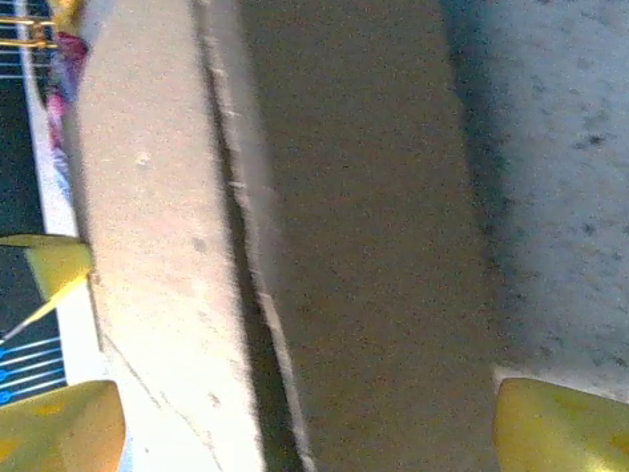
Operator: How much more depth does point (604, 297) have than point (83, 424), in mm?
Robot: My estimate is 43 millimetres.
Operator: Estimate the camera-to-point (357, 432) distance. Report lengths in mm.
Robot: 99 millimetres, roughly.
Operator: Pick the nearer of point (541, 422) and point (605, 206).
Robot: Point (541, 422) is in front.
